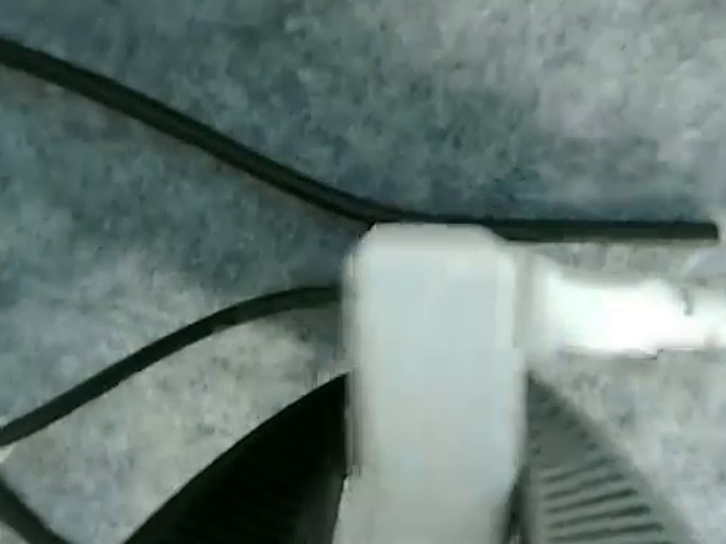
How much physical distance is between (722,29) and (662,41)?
11 millimetres

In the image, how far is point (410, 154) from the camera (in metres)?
0.14

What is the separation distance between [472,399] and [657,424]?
6.7 cm

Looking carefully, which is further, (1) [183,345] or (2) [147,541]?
(1) [183,345]

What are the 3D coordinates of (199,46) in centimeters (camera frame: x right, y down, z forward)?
(-3.4, -4.8, 14.4)

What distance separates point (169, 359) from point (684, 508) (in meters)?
0.13

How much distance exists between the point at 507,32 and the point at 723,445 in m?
0.10

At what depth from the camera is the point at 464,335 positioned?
101 millimetres

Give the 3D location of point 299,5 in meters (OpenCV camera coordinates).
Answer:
(-0.013, -0.054, 0.138)

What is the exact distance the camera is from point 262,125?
14.6cm

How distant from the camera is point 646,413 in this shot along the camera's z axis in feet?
0.48

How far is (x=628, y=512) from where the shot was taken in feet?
0.30

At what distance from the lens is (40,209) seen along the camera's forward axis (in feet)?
0.53

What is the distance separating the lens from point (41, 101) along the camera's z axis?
154 mm

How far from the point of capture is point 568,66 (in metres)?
0.13

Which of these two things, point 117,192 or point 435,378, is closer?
point 435,378

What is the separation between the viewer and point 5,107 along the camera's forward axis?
15.6cm

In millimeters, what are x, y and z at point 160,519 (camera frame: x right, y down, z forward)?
(-28, 34, 91)

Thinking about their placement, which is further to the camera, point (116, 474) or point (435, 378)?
point (116, 474)

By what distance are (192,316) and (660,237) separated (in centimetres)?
10.7

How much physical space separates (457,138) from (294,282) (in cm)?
4.9
